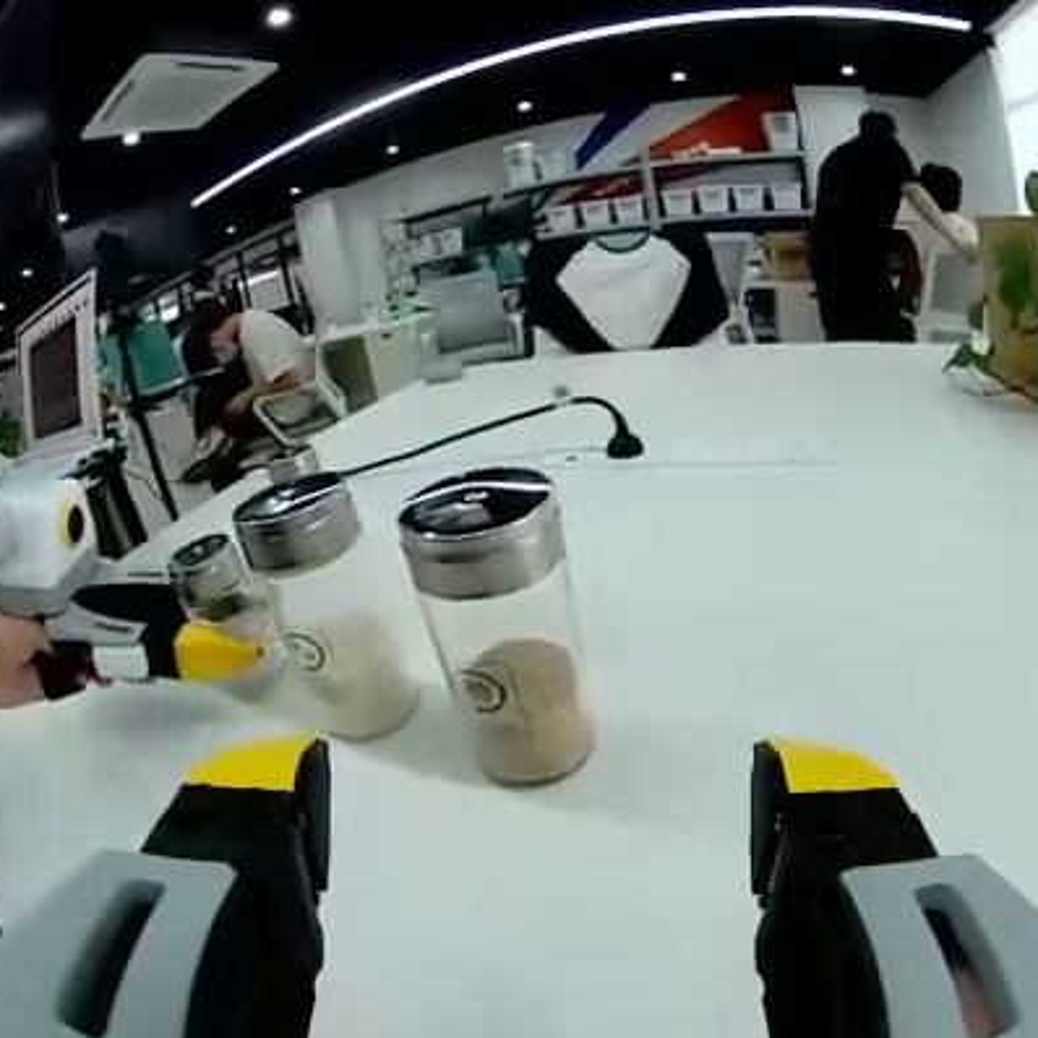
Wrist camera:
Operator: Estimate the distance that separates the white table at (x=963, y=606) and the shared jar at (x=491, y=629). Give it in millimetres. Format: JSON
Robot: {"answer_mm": 265}
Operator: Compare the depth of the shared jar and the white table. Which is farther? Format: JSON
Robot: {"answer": "white table"}
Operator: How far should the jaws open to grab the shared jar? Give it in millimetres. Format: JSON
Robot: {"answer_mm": 48}
